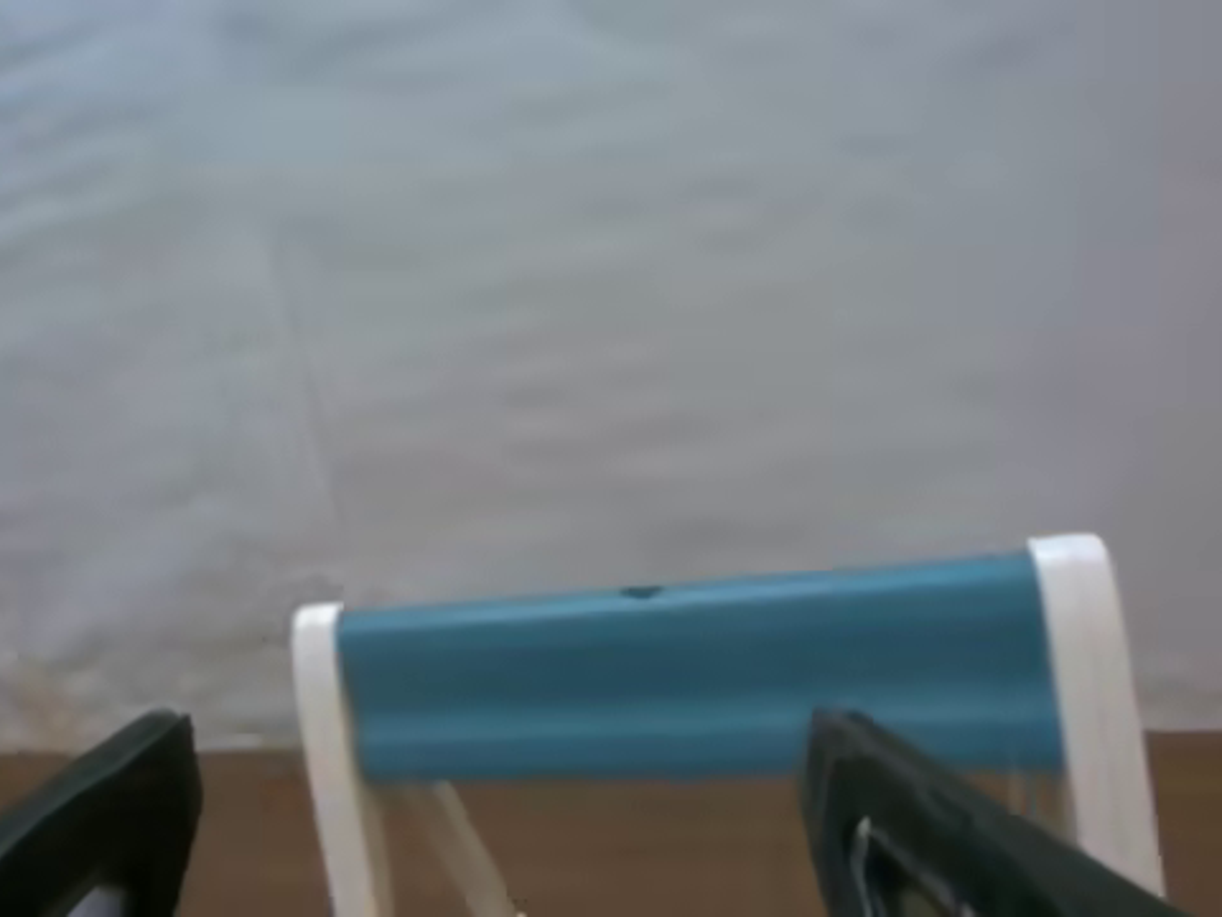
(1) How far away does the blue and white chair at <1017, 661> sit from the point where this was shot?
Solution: It's roughly 10.9 in from the lens.
